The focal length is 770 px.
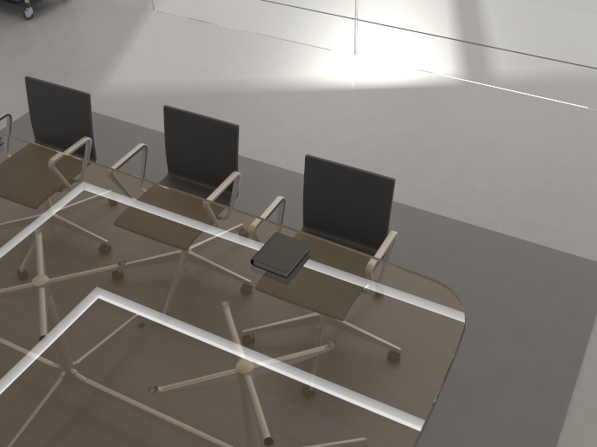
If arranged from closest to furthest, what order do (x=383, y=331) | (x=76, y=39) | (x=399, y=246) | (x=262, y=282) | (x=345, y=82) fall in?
(x=383, y=331), (x=262, y=282), (x=399, y=246), (x=345, y=82), (x=76, y=39)

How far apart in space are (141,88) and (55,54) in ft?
3.05

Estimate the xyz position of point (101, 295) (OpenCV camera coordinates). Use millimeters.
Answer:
(-724, 263, 2857)

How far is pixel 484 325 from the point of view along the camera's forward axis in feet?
12.0

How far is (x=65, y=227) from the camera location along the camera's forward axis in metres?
3.16

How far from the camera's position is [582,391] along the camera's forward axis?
3.36 meters

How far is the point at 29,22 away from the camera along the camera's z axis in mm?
6345

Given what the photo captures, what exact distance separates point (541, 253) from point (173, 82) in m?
2.89

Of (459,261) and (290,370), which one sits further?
(459,261)

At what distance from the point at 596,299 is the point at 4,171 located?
9.36 ft

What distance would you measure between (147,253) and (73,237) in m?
0.33

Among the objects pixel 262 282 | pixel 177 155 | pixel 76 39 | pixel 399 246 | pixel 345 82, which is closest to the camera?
pixel 262 282

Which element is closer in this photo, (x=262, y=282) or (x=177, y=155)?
(x=262, y=282)

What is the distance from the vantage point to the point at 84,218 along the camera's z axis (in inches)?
126

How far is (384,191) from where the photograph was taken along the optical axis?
3.26m

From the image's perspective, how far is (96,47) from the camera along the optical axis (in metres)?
5.96

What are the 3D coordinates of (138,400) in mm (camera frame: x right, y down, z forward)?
(-508, 562, 2492)

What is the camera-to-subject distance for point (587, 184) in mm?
4473

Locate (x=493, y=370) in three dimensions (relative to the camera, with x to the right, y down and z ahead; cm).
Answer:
(86, 65, 345)

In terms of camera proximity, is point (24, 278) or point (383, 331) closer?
point (383, 331)

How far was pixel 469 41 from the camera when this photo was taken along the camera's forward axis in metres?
5.24

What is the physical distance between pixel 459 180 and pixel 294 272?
1.92m

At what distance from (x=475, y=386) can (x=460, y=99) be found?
245 cm
